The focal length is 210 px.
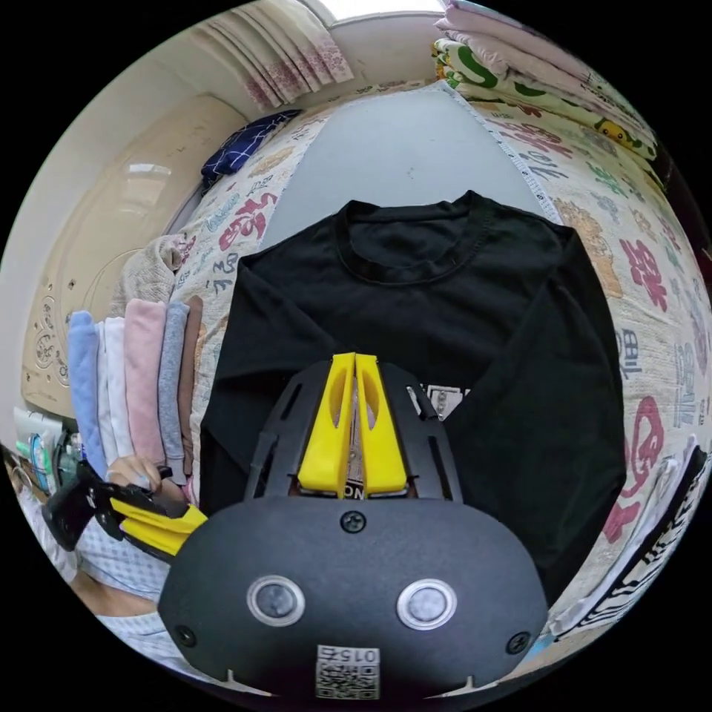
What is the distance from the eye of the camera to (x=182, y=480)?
1.175ft

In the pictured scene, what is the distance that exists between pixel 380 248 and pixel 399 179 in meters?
0.181

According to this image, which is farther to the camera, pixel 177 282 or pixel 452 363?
pixel 177 282

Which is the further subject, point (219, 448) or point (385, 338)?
point (219, 448)

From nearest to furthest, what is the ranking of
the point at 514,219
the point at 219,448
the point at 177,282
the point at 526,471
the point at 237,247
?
the point at 526,471
the point at 514,219
the point at 219,448
the point at 237,247
the point at 177,282

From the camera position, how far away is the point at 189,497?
355 mm

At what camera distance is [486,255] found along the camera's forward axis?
8.33 inches

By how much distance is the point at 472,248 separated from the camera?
0.220 m

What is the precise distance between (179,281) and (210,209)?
379 mm

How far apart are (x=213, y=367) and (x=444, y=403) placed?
0.447 meters

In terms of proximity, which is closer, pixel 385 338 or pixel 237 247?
pixel 385 338

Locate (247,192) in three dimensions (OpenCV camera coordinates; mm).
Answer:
(-364, -593, 535)

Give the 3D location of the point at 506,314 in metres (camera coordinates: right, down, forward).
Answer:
(0.174, -0.053, 0.194)

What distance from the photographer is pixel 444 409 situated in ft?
0.673

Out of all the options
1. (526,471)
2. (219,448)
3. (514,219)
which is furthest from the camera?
(219,448)

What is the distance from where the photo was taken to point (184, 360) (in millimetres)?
418

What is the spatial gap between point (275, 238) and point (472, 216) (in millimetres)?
365

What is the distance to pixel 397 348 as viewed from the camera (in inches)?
9.24

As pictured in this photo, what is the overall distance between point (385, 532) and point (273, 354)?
280 mm

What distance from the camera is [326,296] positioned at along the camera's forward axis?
28.3 centimetres

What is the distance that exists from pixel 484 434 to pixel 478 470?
0.125 feet

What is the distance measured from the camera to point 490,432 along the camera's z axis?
0.177 meters

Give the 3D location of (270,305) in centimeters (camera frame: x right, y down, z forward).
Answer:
(-12.8, -9.0, 31.1)
